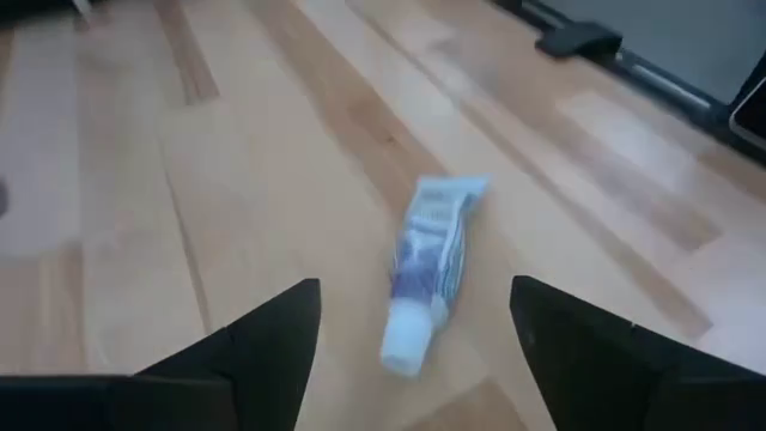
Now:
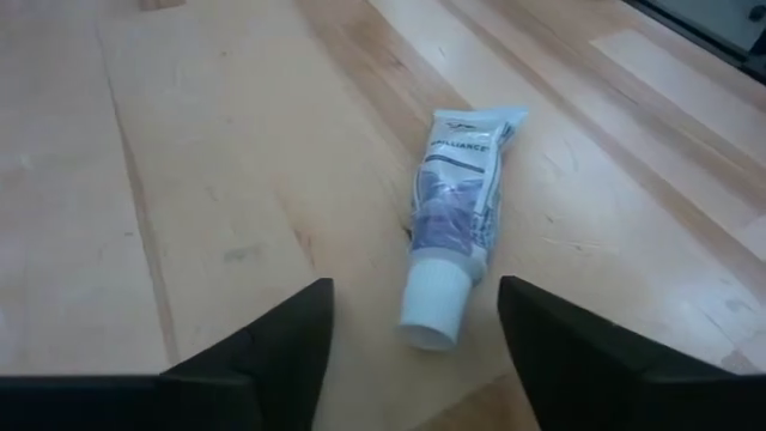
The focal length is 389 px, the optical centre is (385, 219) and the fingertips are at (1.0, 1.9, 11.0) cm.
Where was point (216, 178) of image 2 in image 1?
[248, 245]
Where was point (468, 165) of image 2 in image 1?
[434, 231]
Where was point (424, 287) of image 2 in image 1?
[397, 327]
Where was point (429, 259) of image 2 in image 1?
[401, 306]
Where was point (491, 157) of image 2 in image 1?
[452, 223]
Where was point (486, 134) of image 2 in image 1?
[449, 205]
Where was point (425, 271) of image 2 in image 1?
[398, 316]
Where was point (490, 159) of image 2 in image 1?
[451, 225]
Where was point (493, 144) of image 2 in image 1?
[455, 212]
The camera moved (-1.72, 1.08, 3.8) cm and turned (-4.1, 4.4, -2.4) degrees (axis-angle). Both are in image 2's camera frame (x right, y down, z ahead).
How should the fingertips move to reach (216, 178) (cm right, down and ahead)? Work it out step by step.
Same point in image 1: (248, 245)
Lens distortion: small
Without the rotation = (248, 245) rotated by (4.1, -4.4, 2.4) degrees = (213, 211)
Shift in y = 211 − 178 = 33 px
Pixels from centre = 211 − 219 = -8 px
Depth = (focal length × move down − pixels from centre × move ahead) ÷ shift = (389 × 1.08 − (-8) × 3.8) ÷ 33 = (420.12 − (-30.4)) ÷ 33 = 450.52 ÷ 33 = 13.7 cm
Right of the camera = (x − centre x) × depth ÷ focal length = (216 − 385) × 13.7 ÷ 389 = -6.0 cm
Down from the camera = (y − centre y) × depth ÷ focal length = (178 − 219) × 13.7 ÷ 389 = -1.4 cm
Offset = (right, down, depth) − fingertips = (-6.0, -1.4, 13.7) − (1.0, 1.9, 11.0) = (-7.0, -3.3, 2.7) cm
Between the fingers? no
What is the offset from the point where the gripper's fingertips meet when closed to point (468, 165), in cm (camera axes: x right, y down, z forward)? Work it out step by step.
Same point in image 1: (434, 231)
Lens distortion: small
Without the rotation = (434, 231) rotated by (4.1, -4.4, 2.4) degrees = (404, 205)
Shift in x = 404 − 468 = -64 px
Pixels from centre = 404 − 385 = 19 px
Depth = (focal length × move right − pixels from centre × move ahead) ÷ shift = (389 × (-1.72) − 19 × 3.8) ÷ (-64) = (-669.08 − 72.2) ÷ (-64) = -741.28 ÷ (-64) = 11.6 cm
Right of the camera = (x − centre x) × depth ÷ focal length = (468 − 385) × 11.6 ÷ 389 = 2.5 cm
Down from the camera = (y − centre y) × depth ÷ focal length = (165 − 219) × 11.6 ÷ 389 = -1.6 cm
Offset = (right, down, depth) − fingertips = (2.5, -1.6, 11.6) − (1.0, 1.9, 11.0) = (1.5, -3.5, 0.6) cm
Between the fingers? no
